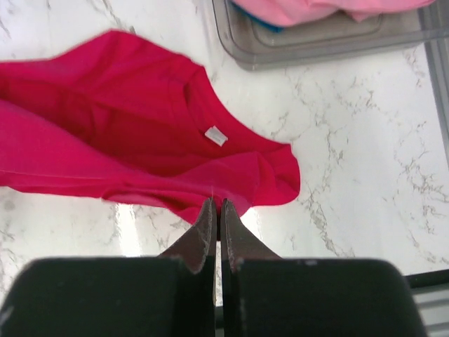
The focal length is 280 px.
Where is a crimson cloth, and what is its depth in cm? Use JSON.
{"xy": [106, 119], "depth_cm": 35.1}
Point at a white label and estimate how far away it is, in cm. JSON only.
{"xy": [212, 133], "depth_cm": 36.1}
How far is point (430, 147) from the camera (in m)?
0.38
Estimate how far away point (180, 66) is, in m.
0.37
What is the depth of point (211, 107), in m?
0.37
